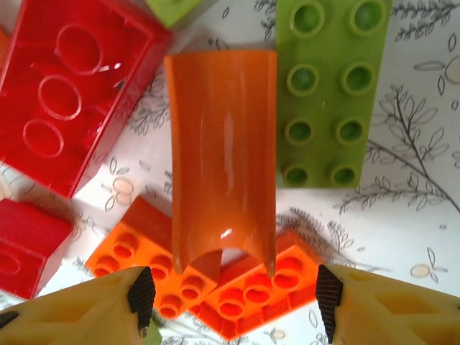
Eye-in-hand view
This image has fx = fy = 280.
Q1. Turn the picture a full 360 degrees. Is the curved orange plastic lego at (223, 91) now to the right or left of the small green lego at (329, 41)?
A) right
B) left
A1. B

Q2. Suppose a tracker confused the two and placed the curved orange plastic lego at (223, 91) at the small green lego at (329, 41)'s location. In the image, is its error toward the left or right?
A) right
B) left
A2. A

